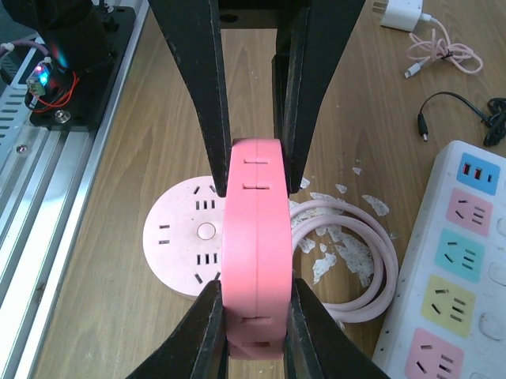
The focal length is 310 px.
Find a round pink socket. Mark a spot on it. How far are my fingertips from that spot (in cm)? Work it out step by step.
Where the fingertips would meet: at (255, 296), depth ≈ 9.6 cm
Round pink socket: at (183, 227), depth ≈ 24.7 cm
Ahead = object depth - fingertip depth = 24.7 - 9.6 = 15.1 cm
Right of the fingertips ≈ -5.7 cm
Down from the fingertips ≈ -0.4 cm
Straight-line distance = √(ahead² + right² + down²) = √(15.1² + (-5.7)² + (-0.4)²) = 16.1 cm
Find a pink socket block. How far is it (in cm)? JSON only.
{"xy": [257, 232], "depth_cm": 7.5}
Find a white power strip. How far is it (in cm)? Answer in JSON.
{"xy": [443, 332], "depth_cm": 21.4}
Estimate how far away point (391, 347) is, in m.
0.21
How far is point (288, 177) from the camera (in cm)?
11.1
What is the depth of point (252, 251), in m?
0.07
